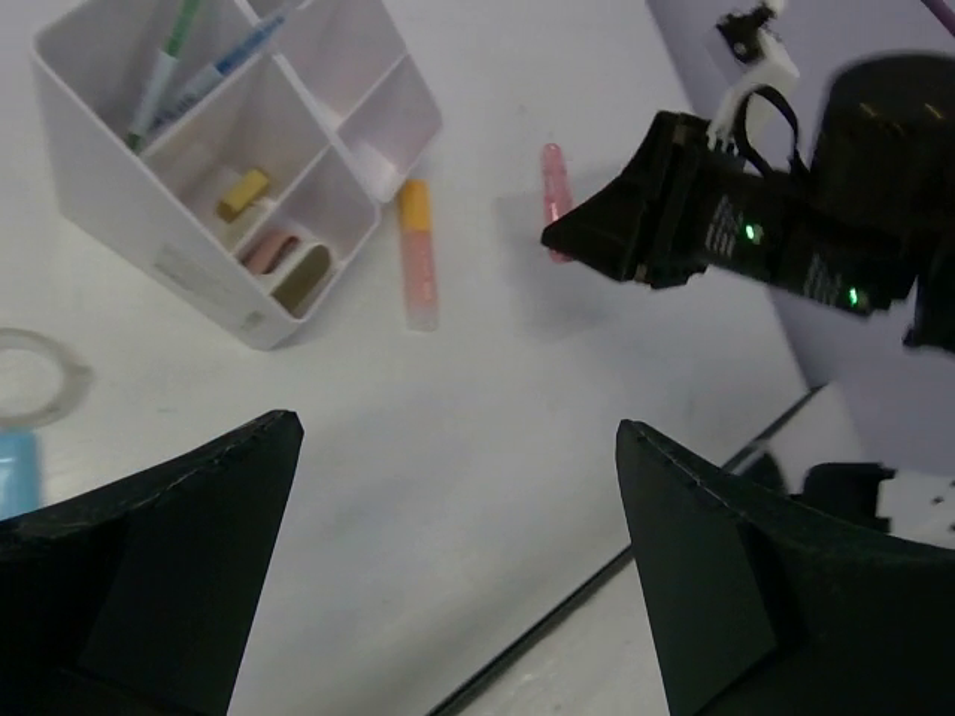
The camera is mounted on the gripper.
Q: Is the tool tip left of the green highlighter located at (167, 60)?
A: no
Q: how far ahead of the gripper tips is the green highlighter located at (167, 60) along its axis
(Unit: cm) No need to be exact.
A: 21 centimeters ahead.
